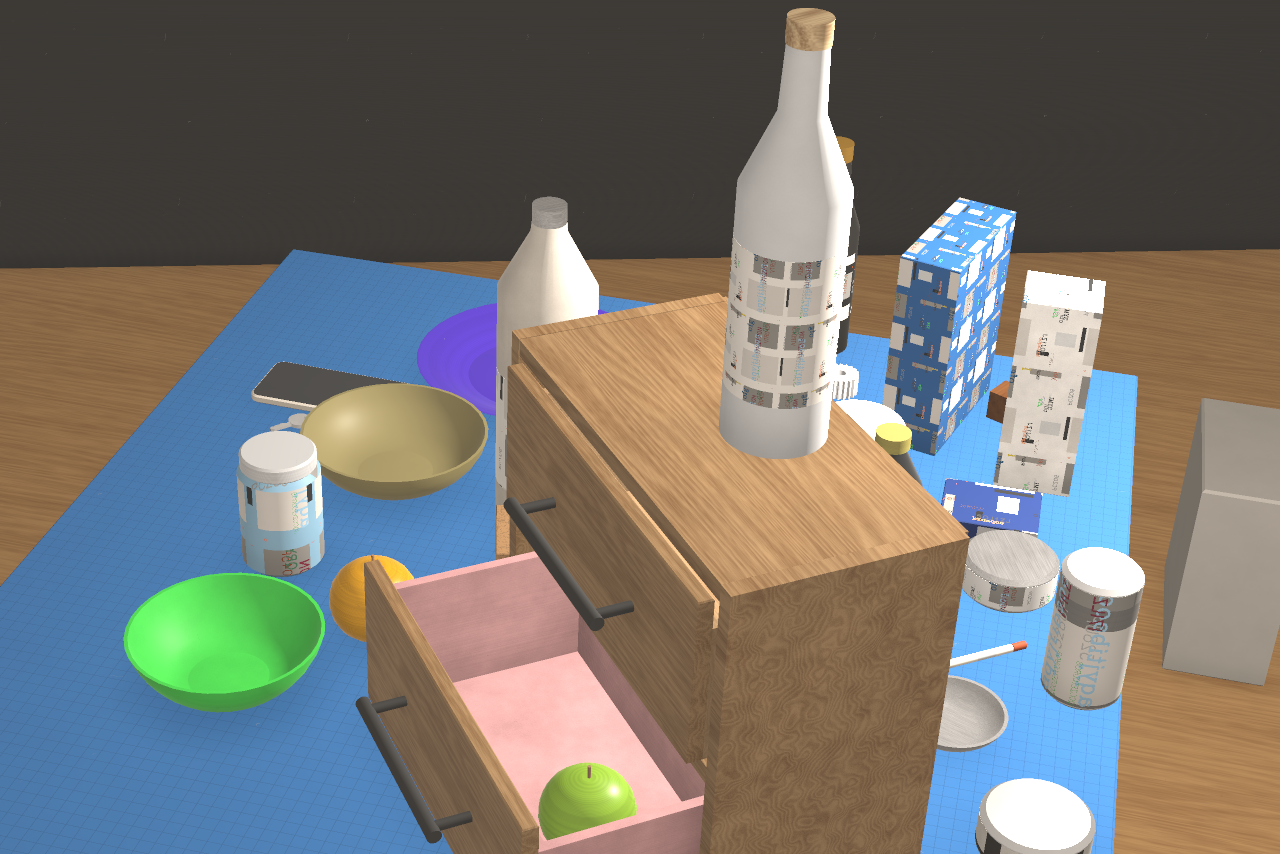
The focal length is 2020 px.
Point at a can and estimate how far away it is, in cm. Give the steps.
Position in the image: (1092, 628)
Opposite edges: (1076, 708), (1108, 549)
Size in the image = √((1108 − 1076)² + (708 − 549)²) = 162 px
Actual size ≈ 13.3 cm
Distance = focal length × actual size ÷ size in the image = 2020 × 13.3 ÷ 162 = 165.8 cm
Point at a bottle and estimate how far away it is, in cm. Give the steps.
Position in the image: (788, 262)
Opposite edges: (734, 227), (848, 239)
Size in the image = √((848 − 734)² + (239 − 227)²) = 115 px
Actual size ≈ 7.4 cm
Distance = focal length × actual size ÷ size in the image = 2020 × 7.4 ÷ 115 = 130.0 cm
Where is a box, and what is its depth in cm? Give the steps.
Position in the image: (947, 320)
Opposite edges: (924, 452), (963, 199)
Size in the image = √((963 − 924)² + (452 − 199)²) = 256 px
Actual size ≈ 25.2 cm
Distance = focal length × actual size ÷ size in the image = 2020 × 25.2 ÷ 256 = 198.8 cm
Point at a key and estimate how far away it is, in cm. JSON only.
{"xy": [291, 422], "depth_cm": 197.0}
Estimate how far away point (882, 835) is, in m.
1.421
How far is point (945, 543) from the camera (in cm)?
129.9
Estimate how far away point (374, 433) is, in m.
1.945
